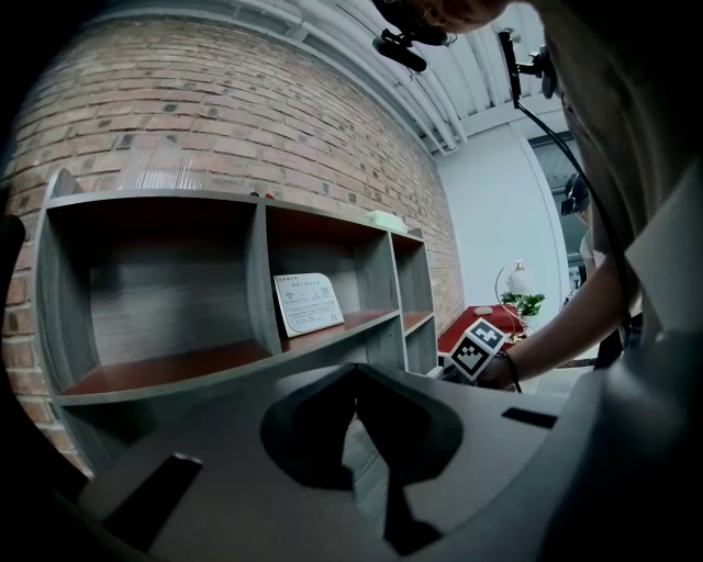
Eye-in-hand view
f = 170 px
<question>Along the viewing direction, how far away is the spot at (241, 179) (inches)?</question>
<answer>About 11.8 in</answer>
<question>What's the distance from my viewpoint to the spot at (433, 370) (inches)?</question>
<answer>About 13.7 in</answer>
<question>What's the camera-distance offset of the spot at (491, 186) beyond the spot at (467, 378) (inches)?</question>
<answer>About 45.6 in</answer>
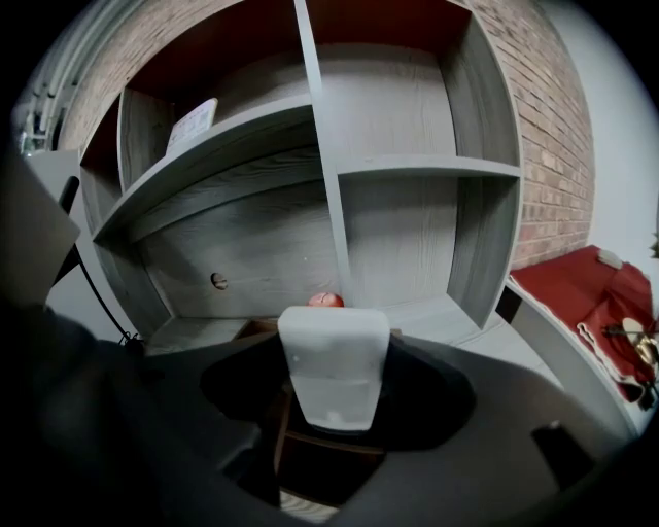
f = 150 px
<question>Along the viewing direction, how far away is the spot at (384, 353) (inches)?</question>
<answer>About 2.9 in</answer>
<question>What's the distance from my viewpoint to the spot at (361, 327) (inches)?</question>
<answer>About 2.9 in</answer>
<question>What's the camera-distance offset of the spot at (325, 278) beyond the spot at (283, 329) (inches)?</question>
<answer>About 9.7 in</answer>
